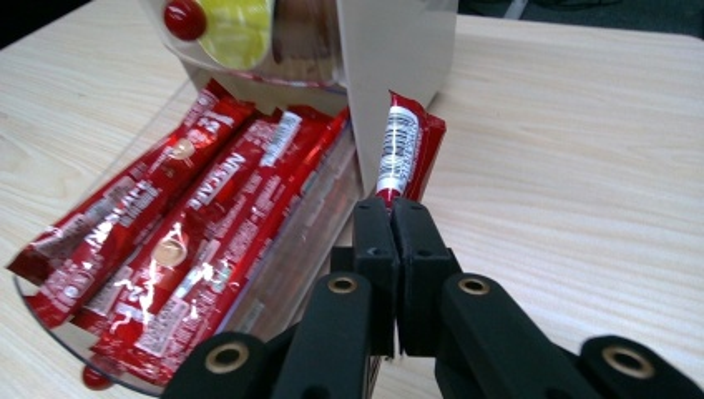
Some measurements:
- Which is at less depth: pixel <239, 112> or pixel <283, 290>?
= pixel <283, 290>
- Which is at less depth: pixel <598, 95> or pixel <601, 221>?
= pixel <601, 221>
- Which is at less depth: pixel <575, 223> or pixel <527, 127>?
= pixel <575, 223>
- I want to know how far pixel <598, 95> is from pixel <601, 221>. Report lengths in cm.
= 12.7
- Report the depth value at pixel <593, 142>. Report lengths in cm.
= 26.0
- I need the actual distance from pixel <527, 127> to pixel <239, 112>, not the on-screen one. Report lengths in cm.
= 21.2
